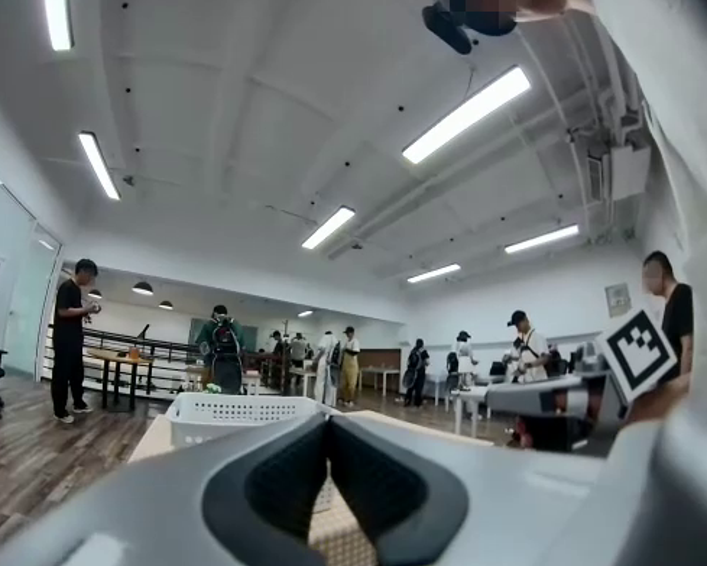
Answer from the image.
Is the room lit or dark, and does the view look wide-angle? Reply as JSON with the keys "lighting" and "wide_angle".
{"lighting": "lit", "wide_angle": true}
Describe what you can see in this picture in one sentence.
Past the dark jaws of my gripper there is a white basket on a table in a large white room with long ceiling lights, where several people are standing around tables.
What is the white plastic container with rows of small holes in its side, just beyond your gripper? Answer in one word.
Basket
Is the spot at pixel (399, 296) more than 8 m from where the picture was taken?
no
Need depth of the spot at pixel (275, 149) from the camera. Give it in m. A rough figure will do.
2.6 m
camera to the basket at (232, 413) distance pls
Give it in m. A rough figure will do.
0.5 m
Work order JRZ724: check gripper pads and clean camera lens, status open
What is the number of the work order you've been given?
Work order JRZ724
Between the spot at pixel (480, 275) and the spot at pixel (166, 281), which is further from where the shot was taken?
the spot at pixel (480, 275)
